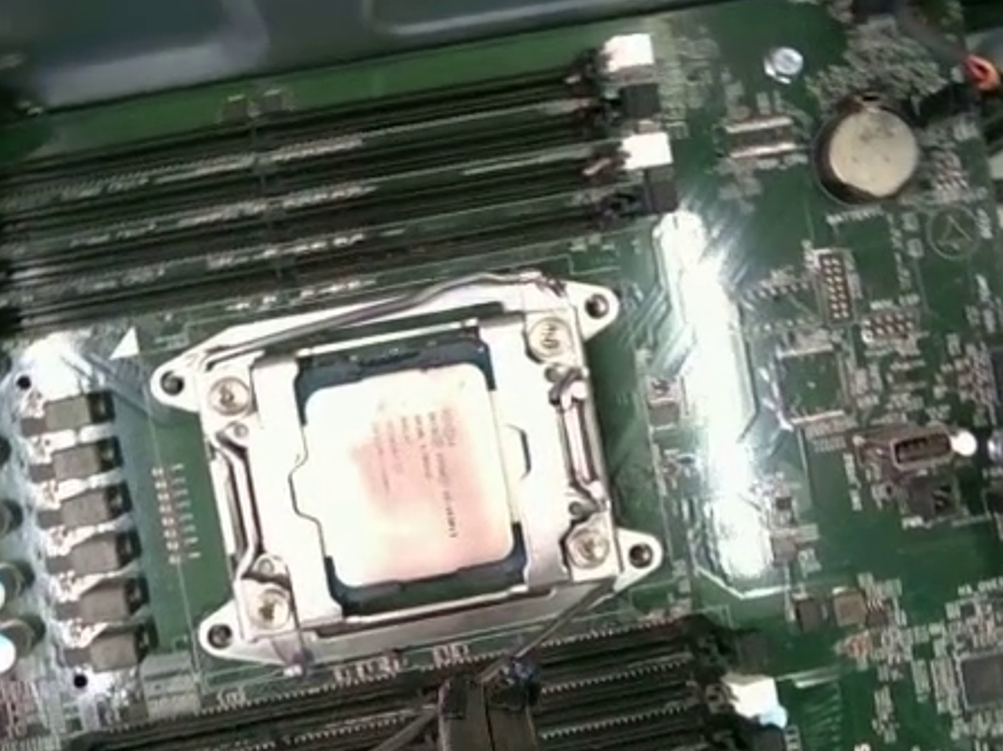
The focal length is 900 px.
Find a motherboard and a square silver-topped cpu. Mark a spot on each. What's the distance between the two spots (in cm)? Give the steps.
Motherboard: at (160, 430), depth ~ 19.6 cm
Square silver-topped cpu: at (405, 459), depth ~ 19.0 cm
Offset across the image ~ 5.4 cm
Depth offset = 19.6 - 19.0 = 0.6 cm
Total distance = sqrt(offset across the image**2 + depth offset**2) = sqrt(5.4**2 + 0.6**2) = 5.4 cm
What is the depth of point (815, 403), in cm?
20.3
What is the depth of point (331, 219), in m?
0.195
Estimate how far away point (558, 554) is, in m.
0.192
